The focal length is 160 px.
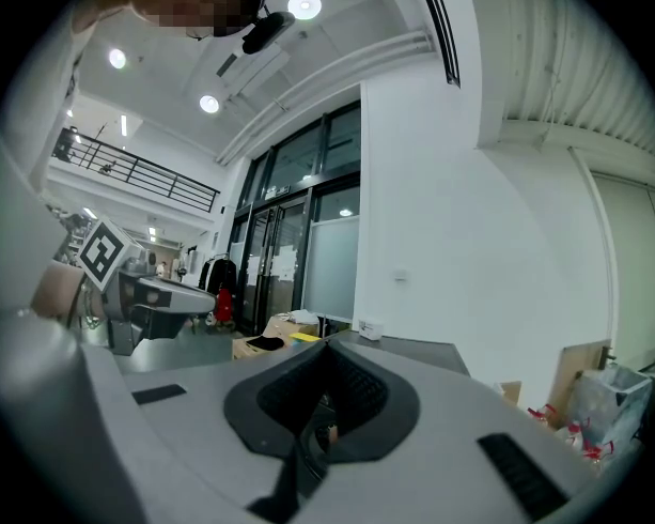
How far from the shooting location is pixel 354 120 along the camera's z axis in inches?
96.92

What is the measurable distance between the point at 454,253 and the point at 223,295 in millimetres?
3425

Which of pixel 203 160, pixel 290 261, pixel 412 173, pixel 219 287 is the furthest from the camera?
pixel 203 160

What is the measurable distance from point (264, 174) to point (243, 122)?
6.598ft

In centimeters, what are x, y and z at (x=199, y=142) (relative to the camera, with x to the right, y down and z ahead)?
(-417.7, -384.6, 371.9)

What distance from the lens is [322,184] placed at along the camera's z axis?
91.15 inches

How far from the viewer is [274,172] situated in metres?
3.626

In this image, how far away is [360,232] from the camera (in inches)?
58.29

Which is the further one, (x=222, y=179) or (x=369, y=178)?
(x=222, y=179)

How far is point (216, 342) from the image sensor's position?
221.9 cm

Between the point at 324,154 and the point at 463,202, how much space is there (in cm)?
249.3

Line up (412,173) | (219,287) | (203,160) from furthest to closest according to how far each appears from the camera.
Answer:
(203,160), (219,287), (412,173)

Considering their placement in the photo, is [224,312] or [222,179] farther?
[222,179]

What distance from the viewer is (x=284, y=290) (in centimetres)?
241.5

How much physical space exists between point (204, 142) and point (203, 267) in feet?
14.083

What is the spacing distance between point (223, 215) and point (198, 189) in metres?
1.779

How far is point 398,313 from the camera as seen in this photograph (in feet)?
3.896

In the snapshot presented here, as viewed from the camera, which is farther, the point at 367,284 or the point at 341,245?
the point at 341,245

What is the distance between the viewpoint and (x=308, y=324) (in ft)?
5.363

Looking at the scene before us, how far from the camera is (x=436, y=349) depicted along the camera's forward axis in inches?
23.52

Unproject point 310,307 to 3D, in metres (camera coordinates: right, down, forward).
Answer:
(-0.229, 0.605, 2.104)

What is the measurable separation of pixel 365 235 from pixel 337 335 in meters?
0.936

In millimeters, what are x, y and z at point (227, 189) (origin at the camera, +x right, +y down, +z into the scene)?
(-3061, -2187, 4250)
